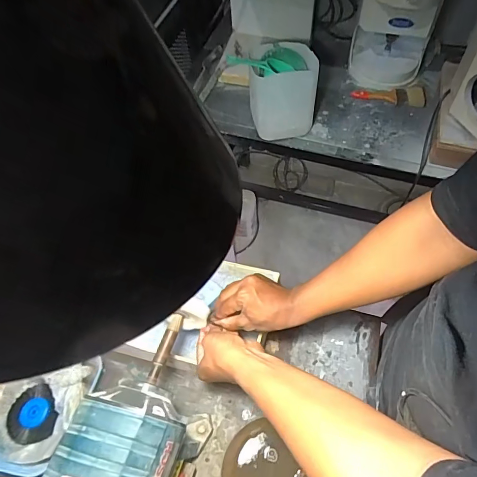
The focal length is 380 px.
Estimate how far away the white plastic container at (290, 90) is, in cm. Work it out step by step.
Opposite edges: (284, 41), (284, 139)
Real span ≈ 23.9 cm
Span in the image = 139 - 41 = 98 px
Distance from the camera = focal length · real span / span in the image = 380 · 23.9 / 98 = 92.7 cm
